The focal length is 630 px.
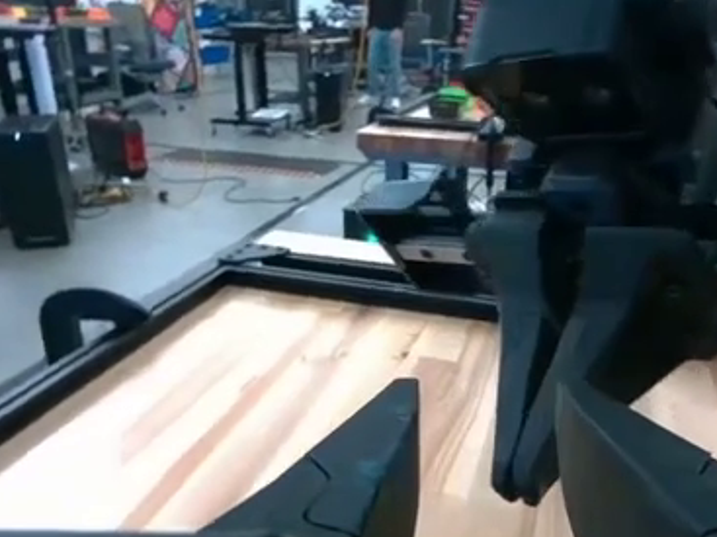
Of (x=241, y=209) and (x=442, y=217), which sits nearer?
(x=442, y=217)

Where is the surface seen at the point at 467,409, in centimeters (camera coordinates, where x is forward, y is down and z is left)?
(48.9, 11.1, -8.7)

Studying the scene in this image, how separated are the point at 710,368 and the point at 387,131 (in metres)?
1.38

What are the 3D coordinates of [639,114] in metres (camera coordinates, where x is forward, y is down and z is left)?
(0.170, -0.043, -0.079)

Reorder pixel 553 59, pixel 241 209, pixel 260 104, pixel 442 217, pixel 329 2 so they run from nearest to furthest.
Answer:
1. pixel 553 59
2. pixel 442 217
3. pixel 241 209
4. pixel 329 2
5. pixel 260 104

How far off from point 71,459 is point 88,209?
4098 mm

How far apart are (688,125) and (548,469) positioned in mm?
109

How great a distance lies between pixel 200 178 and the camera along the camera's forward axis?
5029mm

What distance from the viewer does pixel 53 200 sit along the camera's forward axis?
3.58 m

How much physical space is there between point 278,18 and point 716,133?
20.791 feet

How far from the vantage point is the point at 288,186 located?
15.713 feet

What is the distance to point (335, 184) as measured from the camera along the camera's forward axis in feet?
15.44

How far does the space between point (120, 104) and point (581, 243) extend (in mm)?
6111

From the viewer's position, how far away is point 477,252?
19.9 centimetres

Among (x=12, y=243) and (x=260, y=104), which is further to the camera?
(x=260, y=104)

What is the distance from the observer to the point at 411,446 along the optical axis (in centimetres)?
8.2

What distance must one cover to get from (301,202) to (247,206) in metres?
0.36

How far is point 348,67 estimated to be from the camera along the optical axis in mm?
6243

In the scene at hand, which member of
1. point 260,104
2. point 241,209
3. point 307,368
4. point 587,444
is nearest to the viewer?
point 587,444

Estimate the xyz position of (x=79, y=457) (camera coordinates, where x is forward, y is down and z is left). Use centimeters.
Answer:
(44.5, 12.8, 18.7)

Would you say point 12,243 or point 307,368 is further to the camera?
point 12,243

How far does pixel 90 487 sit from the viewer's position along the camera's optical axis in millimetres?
416

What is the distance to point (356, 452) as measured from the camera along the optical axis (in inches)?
2.95
